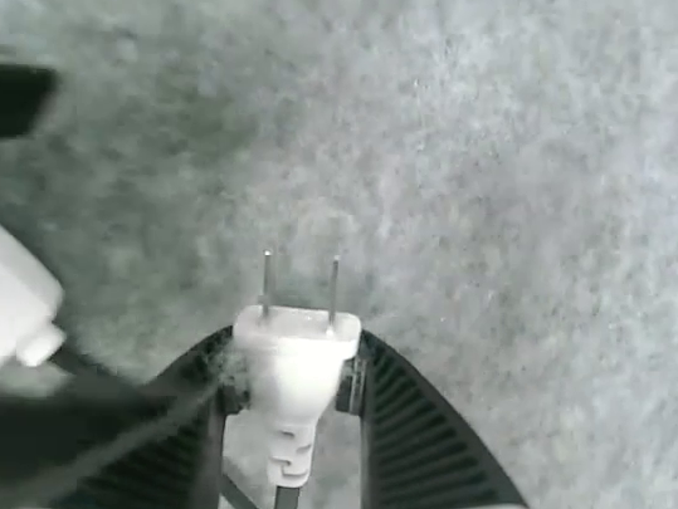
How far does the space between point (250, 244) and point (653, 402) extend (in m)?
0.17

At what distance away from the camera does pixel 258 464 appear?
18.7 centimetres

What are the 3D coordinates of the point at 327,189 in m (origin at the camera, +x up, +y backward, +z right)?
(0.020, -0.177, -0.004)

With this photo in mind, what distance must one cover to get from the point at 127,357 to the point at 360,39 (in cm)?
11.9

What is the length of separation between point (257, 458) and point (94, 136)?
4.41 inches

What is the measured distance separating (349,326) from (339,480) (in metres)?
0.10

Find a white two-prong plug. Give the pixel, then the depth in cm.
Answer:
(293, 346), 11.4 cm

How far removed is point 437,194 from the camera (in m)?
0.19

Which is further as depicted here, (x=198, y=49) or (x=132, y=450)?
(x=198, y=49)

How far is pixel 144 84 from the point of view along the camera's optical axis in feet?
0.52

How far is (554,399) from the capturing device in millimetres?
211

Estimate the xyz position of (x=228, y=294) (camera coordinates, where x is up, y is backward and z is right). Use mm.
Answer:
(-12, -174, -34)

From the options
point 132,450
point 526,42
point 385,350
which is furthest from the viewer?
point 526,42

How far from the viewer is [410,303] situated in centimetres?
19.0

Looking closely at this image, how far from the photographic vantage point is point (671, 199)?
211 mm

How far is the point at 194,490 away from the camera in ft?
0.29

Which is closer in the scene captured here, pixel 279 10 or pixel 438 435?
pixel 438 435

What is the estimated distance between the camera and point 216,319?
17.4 centimetres
